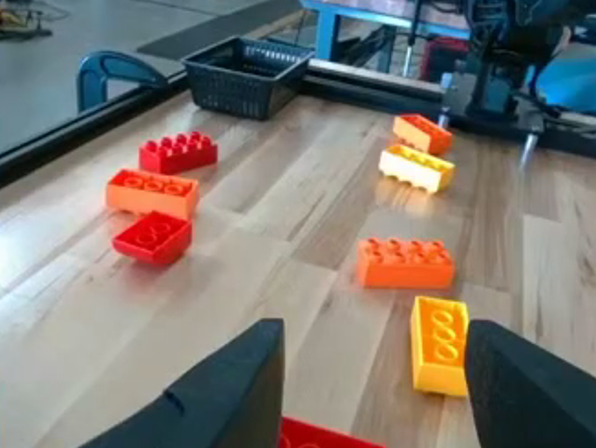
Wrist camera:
> how far ahead along the gripper direction is the yellow-orange block near (439,324)
a) 45 cm
b) 22 cm
b
> What distance along the pointing axis separates the jaws from the small red block near (154,240)?
a) 27 cm
b) 47 cm
a
> Compared with the jaws, is the small red block near (154,240) on the left or the right?
a) right
b) left
b
